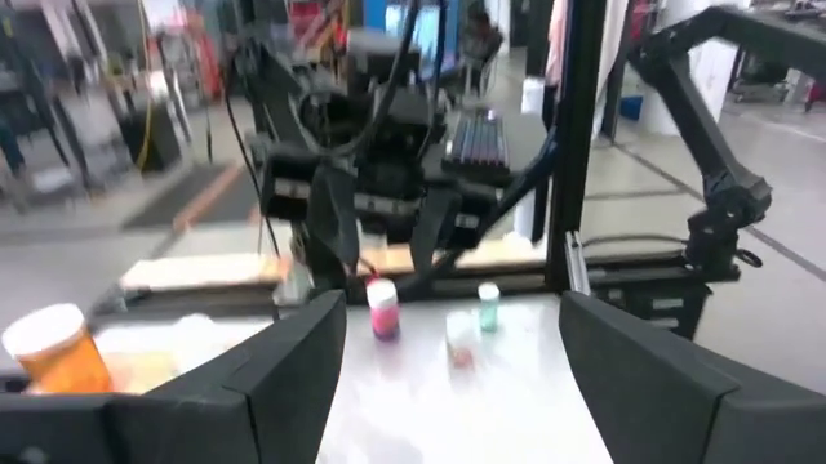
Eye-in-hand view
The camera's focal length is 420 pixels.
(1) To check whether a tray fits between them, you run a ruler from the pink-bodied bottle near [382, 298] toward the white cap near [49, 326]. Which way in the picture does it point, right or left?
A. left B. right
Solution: A
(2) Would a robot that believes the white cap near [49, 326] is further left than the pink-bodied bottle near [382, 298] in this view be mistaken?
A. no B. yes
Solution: A
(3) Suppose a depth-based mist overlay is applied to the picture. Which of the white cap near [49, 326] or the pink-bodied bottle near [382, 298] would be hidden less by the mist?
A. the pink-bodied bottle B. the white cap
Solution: B
